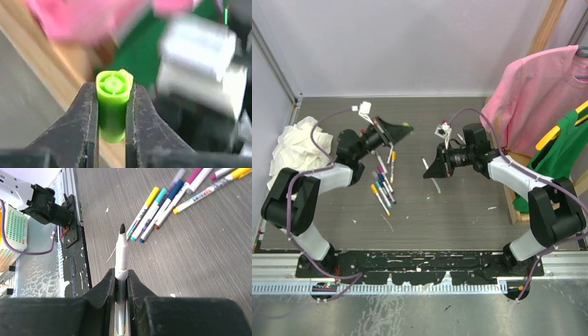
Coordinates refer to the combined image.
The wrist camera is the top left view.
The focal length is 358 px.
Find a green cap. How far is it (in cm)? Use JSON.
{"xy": [113, 103], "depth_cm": 11.9}
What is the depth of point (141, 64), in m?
0.595
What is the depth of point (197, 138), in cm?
23.3
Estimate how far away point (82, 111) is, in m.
0.109
